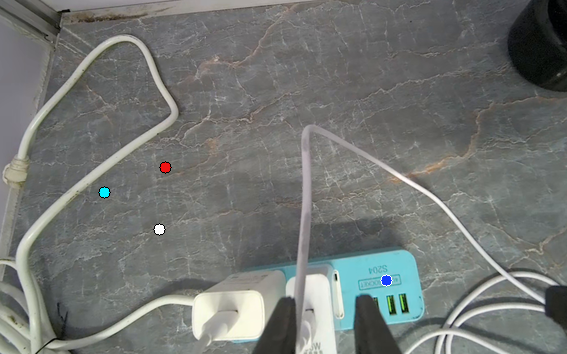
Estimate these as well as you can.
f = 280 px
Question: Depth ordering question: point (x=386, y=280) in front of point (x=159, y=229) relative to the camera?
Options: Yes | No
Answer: Yes

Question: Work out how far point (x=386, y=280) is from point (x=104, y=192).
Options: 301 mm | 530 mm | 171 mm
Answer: 301 mm

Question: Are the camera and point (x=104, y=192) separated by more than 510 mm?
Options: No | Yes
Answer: No

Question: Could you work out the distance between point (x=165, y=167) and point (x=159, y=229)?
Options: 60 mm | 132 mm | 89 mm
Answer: 60 mm

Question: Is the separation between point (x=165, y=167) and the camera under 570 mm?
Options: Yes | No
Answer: Yes

